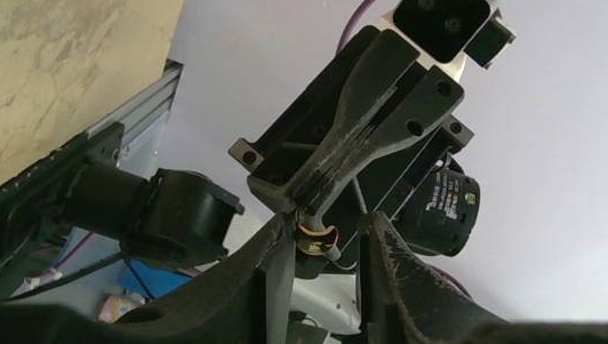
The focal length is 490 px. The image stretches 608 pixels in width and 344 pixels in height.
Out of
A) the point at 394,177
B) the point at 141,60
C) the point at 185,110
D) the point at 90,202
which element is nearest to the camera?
the point at 394,177

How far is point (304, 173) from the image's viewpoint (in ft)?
0.495

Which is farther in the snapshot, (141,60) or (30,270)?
(141,60)

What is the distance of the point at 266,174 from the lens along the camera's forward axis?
0.217 meters

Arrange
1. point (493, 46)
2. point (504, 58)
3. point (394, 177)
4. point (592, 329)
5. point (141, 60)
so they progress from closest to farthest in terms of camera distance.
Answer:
point (592, 329)
point (394, 177)
point (493, 46)
point (141, 60)
point (504, 58)

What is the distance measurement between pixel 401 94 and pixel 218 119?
56.1 cm

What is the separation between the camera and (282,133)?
24.2 centimetres

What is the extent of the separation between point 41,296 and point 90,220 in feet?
0.386

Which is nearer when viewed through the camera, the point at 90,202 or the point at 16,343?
the point at 16,343

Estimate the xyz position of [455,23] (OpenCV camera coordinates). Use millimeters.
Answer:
(80, -78, 246)

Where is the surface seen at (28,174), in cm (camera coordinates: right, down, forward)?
(-21.3, 0.1, 40.7)

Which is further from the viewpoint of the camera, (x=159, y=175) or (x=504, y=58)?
(x=504, y=58)

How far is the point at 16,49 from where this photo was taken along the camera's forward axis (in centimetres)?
32.6

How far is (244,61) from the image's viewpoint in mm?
706

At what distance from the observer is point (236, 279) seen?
9.2 cm

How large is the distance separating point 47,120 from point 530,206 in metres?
0.657

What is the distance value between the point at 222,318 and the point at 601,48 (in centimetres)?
72.8

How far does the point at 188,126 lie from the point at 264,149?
1.807ft

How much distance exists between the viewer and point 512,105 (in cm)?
68.0

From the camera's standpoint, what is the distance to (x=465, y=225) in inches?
11.99

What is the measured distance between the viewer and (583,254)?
764mm

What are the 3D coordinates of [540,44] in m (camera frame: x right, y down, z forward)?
(0.328, -0.177, 0.640)

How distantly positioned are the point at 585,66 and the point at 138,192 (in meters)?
0.597
